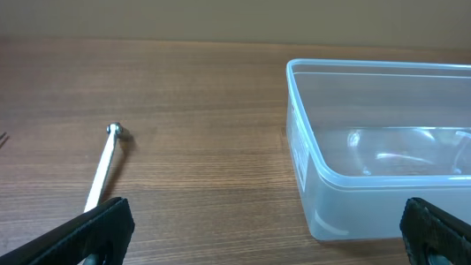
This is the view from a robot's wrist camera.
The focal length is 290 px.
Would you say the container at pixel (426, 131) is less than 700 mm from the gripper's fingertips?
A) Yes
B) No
A
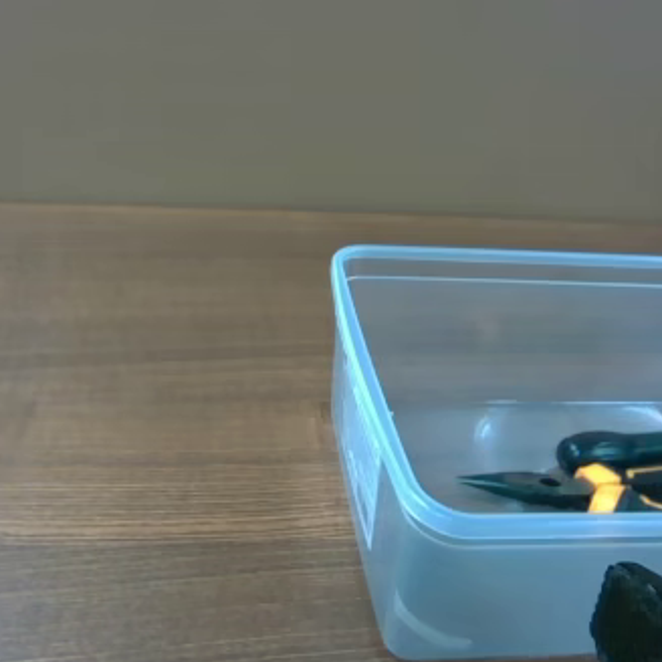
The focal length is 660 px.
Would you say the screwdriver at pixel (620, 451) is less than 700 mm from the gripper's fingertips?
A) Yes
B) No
A
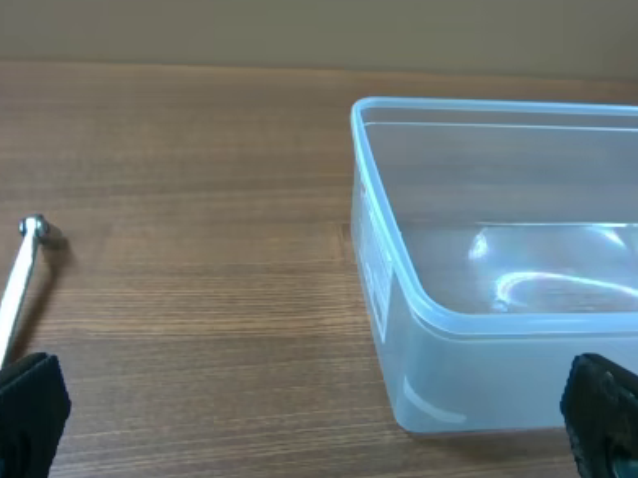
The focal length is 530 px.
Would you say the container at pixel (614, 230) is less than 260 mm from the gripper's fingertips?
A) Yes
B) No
B
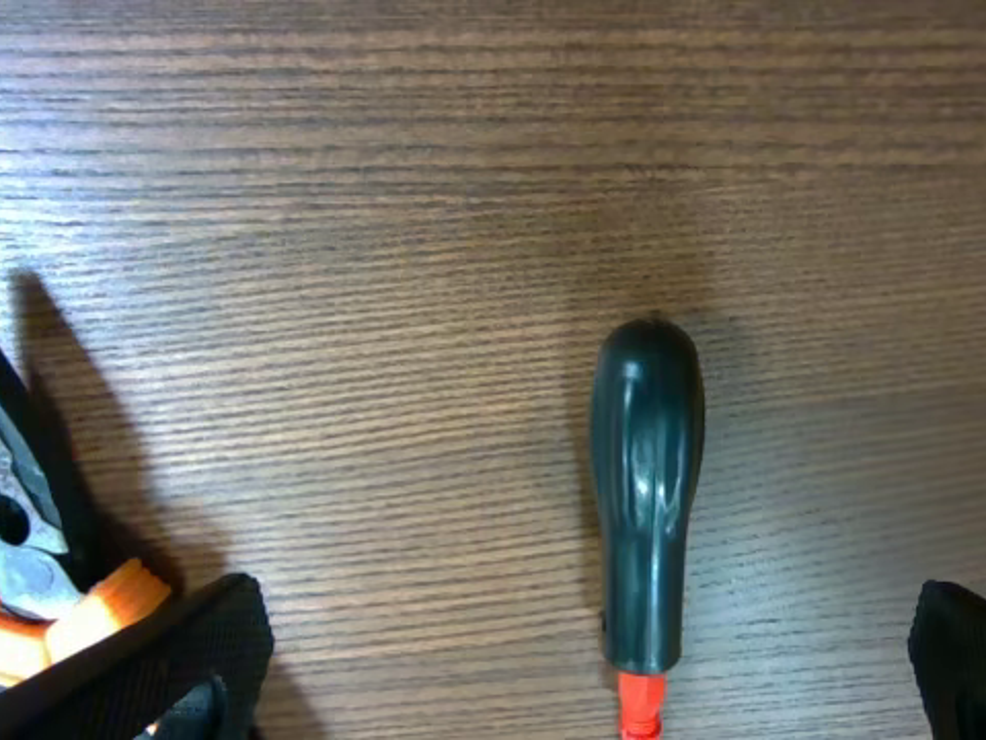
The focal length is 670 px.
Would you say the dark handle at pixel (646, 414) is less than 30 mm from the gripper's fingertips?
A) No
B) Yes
A
